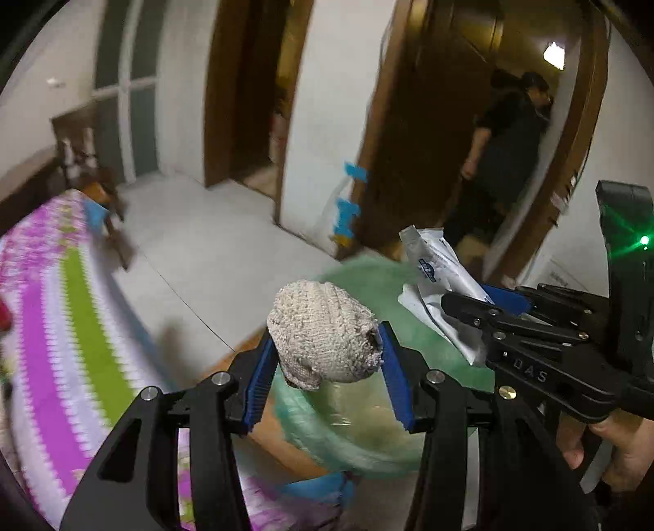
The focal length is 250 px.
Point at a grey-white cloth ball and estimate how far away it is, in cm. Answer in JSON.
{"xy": [325, 336], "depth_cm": 9.2}
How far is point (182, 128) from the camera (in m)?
1.63
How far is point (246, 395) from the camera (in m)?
0.07
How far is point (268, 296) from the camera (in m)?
1.15
